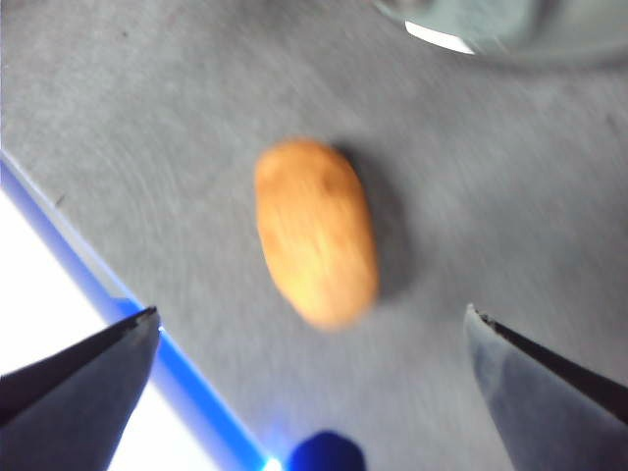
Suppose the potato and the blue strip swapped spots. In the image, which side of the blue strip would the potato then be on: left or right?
left
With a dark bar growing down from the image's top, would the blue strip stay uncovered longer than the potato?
yes
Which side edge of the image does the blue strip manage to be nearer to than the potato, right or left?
left
